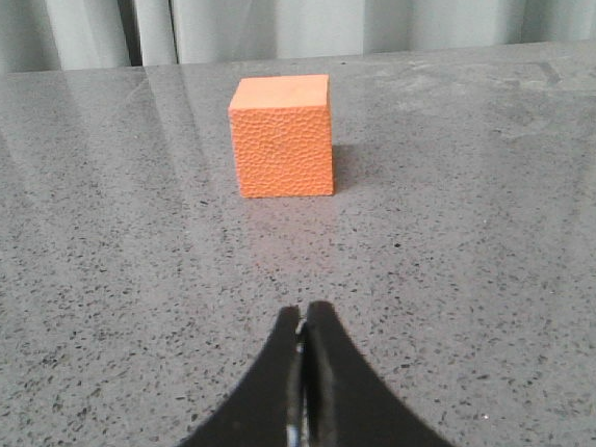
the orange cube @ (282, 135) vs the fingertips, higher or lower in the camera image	higher
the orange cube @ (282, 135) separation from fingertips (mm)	199
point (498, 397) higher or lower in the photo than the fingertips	lower
